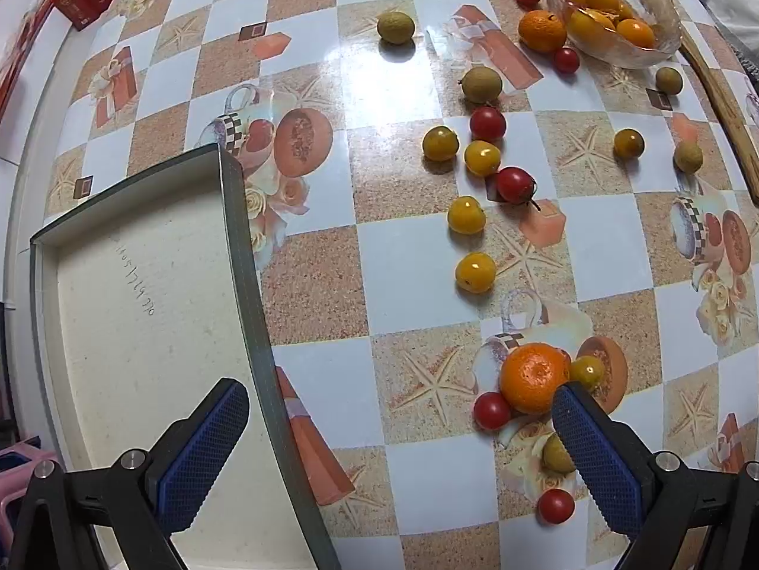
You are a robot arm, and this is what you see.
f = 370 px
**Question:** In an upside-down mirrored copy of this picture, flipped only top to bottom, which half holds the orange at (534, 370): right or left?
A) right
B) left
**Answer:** A)

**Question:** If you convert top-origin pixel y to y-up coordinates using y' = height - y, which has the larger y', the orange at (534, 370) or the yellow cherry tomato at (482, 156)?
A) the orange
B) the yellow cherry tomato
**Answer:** B)

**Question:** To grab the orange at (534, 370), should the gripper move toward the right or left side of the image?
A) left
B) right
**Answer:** B)

